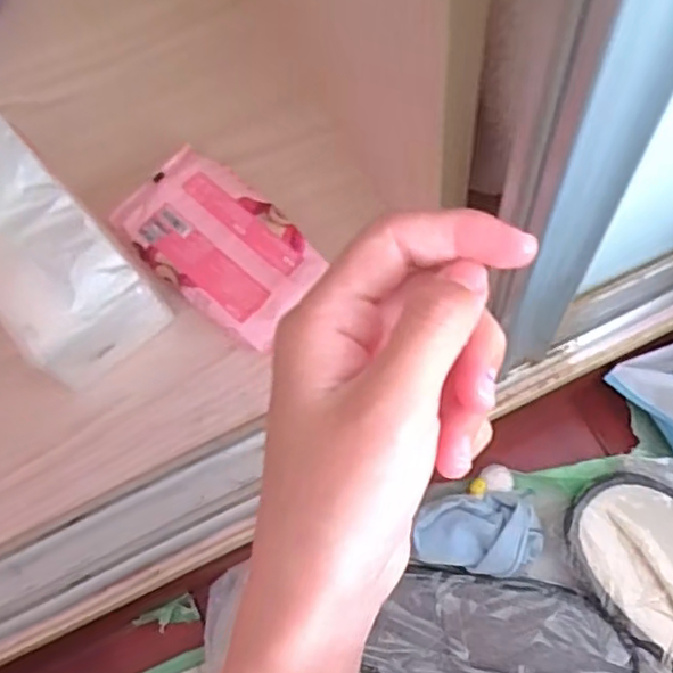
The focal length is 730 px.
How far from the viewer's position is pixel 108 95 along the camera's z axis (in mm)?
660

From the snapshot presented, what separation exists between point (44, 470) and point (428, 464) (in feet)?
1.367

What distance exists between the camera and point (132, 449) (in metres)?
0.552

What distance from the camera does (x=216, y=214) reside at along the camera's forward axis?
56.8 centimetres

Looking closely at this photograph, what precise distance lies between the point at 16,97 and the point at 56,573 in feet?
1.244

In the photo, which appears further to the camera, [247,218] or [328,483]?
[247,218]

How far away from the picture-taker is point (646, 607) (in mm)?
496

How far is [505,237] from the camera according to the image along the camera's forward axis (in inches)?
8.16

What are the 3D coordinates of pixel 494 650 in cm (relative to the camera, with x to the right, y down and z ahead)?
(11.9, 23.8, 51.0)

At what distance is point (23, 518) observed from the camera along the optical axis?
52.1cm

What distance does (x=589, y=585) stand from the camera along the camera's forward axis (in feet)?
1.693

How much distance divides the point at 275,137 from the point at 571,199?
14.61 inches

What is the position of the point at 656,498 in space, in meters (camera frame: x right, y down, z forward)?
(0.248, 0.125, 0.534)

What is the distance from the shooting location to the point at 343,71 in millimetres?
638

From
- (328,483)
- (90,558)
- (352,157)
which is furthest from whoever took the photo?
(352,157)

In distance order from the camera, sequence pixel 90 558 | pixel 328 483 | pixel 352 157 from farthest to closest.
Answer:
pixel 352 157
pixel 90 558
pixel 328 483

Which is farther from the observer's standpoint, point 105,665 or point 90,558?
point 105,665

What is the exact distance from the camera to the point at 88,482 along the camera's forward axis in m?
0.536

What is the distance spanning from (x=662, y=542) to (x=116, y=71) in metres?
0.584

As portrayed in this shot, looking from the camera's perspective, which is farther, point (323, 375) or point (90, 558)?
point (90, 558)

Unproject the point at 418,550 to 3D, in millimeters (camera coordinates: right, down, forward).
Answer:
(63, 166, 541)

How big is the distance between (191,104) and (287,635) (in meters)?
0.539

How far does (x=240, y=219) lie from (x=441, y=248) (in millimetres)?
365
